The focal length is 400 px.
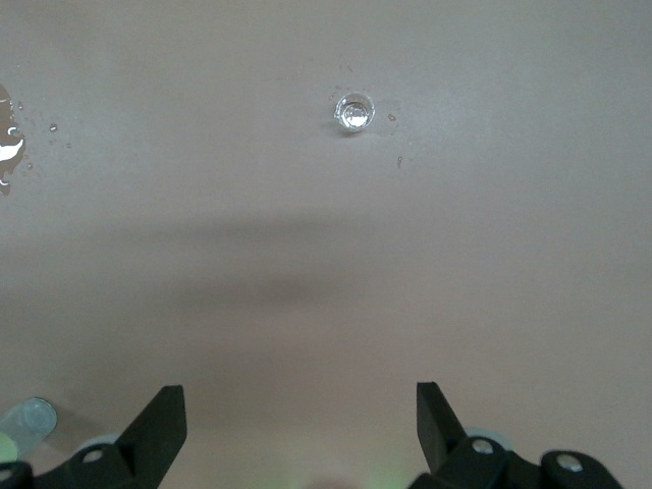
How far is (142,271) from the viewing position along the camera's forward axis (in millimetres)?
624

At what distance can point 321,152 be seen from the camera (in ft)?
1.872

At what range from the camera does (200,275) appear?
62.0 cm

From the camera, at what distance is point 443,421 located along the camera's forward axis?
0.120m

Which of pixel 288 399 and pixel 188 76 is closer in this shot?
pixel 188 76

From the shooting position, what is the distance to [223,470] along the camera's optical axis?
0.693 metres

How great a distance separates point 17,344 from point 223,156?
0.488 m

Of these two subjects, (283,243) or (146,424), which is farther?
(283,243)

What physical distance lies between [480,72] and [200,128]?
402 millimetres

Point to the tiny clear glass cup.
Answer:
(356,113)

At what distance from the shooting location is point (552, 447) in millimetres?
646

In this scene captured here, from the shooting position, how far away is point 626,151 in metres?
0.546

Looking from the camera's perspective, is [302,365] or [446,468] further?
[302,365]

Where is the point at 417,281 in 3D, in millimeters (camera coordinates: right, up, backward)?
(136, -54, -602)

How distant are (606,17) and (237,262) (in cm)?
60.9

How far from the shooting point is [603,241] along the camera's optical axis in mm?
574

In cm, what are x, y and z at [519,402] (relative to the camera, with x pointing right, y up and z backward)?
(30.9, -25.4, -63.3)

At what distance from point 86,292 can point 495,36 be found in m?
0.725
